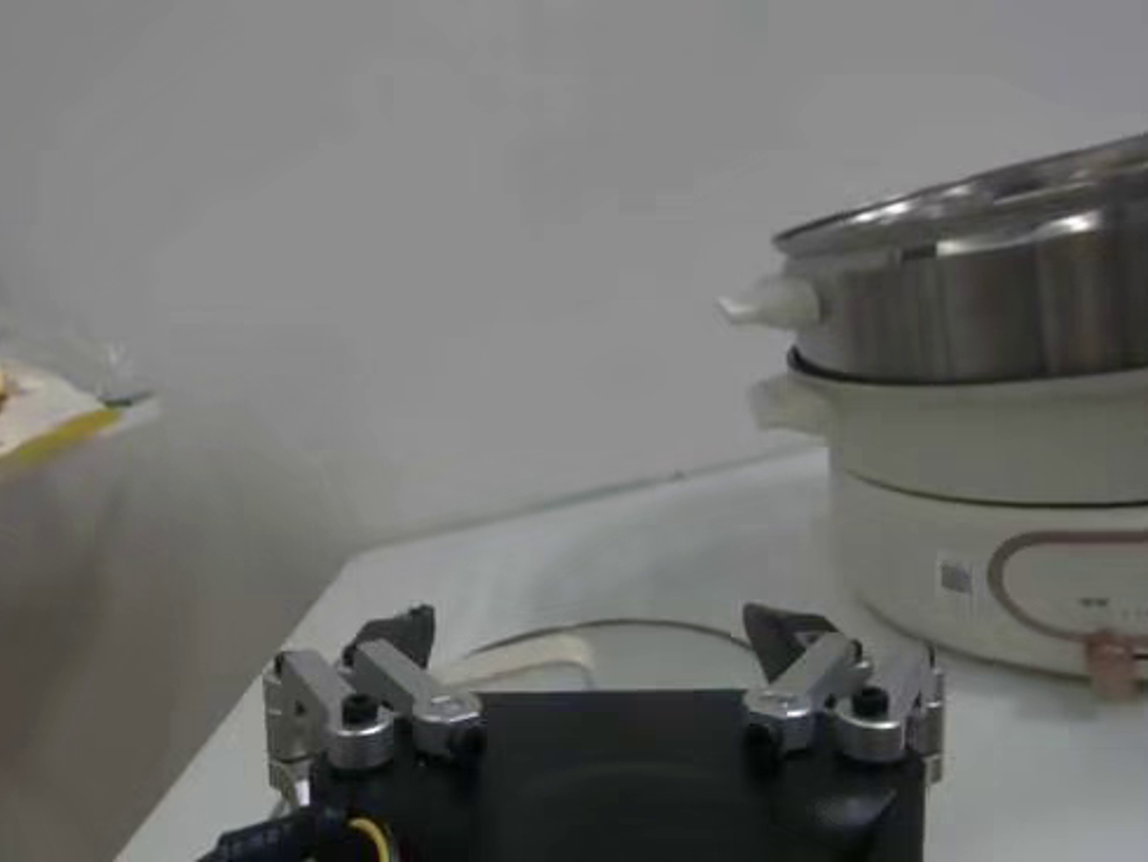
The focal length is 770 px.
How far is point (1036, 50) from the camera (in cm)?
64.6
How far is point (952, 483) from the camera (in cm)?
35.3
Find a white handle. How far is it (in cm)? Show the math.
Position in the image: (774, 303)
Edges: (718, 302), (818, 302)
Size in the image = 818 − 718 = 100 px
Real size ≈ 5.5 cm
Distance from the camera = focal length × real size ÷ size in the image = 770 × 5.5 ÷ 100 = 42.4 cm
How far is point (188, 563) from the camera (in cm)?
83.5
